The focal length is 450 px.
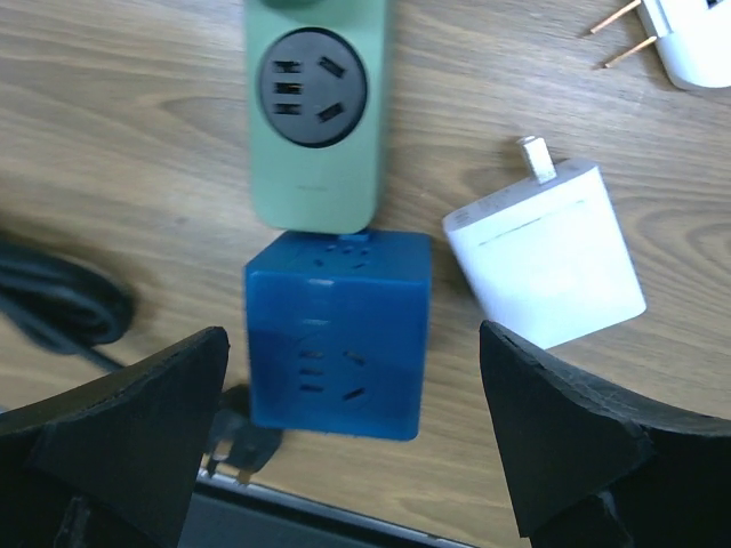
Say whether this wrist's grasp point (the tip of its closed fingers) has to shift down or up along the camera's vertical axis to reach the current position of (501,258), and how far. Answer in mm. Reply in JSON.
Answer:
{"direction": "up", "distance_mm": 26}

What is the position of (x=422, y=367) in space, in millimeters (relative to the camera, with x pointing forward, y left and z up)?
(144, -17, -29)

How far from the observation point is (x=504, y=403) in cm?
12.4

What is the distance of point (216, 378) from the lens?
0.139 meters

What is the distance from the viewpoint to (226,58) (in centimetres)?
17.4

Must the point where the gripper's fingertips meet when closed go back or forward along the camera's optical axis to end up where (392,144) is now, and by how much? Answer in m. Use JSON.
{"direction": "forward", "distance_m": 0.029}

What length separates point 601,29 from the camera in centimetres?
15.8

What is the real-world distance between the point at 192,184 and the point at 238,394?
0.101 meters

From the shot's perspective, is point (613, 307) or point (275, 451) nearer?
point (613, 307)

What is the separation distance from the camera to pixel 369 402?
0.148 metres

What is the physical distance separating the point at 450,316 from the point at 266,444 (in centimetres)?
10.5

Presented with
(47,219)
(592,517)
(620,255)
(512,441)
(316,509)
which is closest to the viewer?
(592,517)

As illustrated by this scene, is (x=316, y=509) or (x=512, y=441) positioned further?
(x=316, y=509)

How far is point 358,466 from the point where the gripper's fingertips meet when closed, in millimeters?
115

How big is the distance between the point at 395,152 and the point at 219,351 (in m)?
0.100

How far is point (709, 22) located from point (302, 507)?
27.4cm

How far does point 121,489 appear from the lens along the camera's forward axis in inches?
3.40

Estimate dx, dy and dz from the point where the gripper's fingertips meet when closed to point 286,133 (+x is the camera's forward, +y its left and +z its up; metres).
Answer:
(0.003, 0.022, 0.068)

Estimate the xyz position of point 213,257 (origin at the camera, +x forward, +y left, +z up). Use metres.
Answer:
(0.203, 0.070, 0.009)

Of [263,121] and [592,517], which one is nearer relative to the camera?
[592,517]

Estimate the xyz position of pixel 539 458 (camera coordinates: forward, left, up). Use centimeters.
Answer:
(9.9, -3.8, -4.0)

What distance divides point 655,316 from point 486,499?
12.2 centimetres

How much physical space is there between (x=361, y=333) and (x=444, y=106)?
0.094m

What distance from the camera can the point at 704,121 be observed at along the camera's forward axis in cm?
16.3

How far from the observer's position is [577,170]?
152mm

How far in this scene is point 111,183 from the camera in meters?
0.197

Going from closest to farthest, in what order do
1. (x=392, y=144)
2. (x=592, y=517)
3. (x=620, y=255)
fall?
(x=592, y=517)
(x=620, y=255)
(x=392, y=144)
